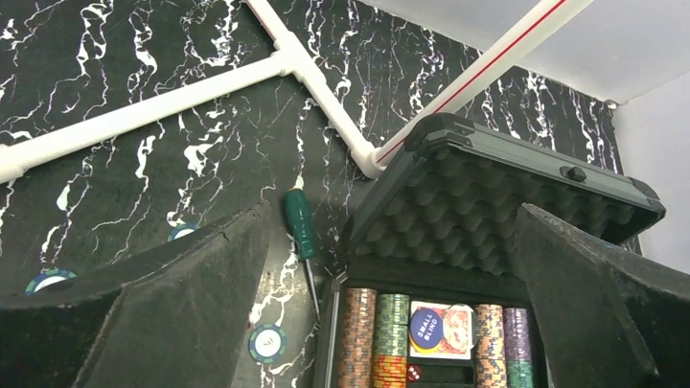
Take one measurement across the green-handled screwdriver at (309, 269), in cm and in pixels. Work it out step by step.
Actual size: about 15.1 cm
Edges: (293, 189), (319, 313)
Size in pixels = sqrt((319 - 293)^2 + (313 - 189)^2) = 127 px
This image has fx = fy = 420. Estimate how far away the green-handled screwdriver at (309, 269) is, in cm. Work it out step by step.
Depth = focal length * actual size / size in pixels = 420 * 15.1 / 127 = 49.9 cm
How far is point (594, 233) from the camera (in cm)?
51.4
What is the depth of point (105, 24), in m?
0.491
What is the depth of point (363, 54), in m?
0.675
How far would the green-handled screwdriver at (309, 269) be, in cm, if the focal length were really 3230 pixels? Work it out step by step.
Depth = focal length * actual size / size in pixels = 3230 * 15.1 / 127 = 384.0 cm
